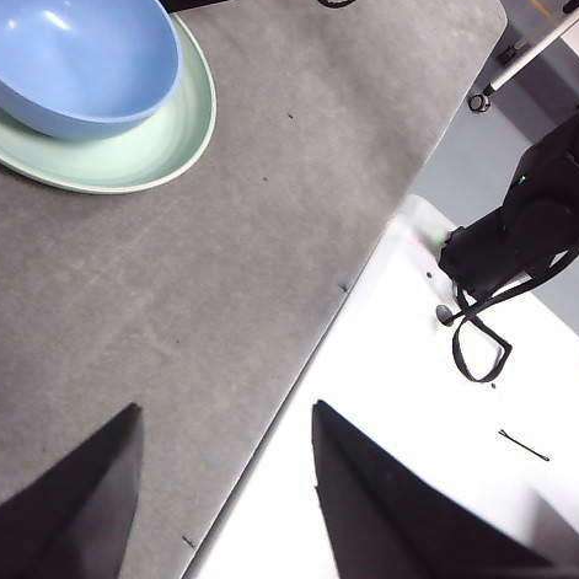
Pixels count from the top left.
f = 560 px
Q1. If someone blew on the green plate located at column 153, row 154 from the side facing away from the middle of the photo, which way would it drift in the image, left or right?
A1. right

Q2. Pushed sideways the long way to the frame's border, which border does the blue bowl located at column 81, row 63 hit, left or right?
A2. right

